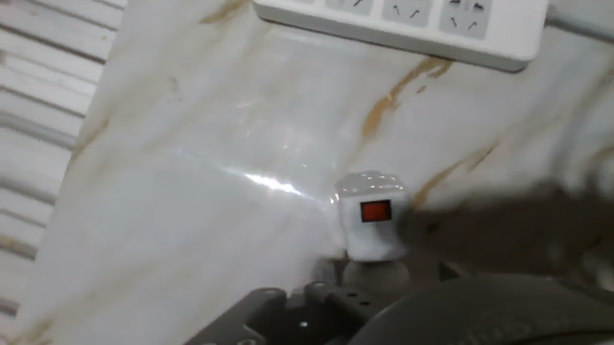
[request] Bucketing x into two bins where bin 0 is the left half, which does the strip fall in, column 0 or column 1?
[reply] column 1
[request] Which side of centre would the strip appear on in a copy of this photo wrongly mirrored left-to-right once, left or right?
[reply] left
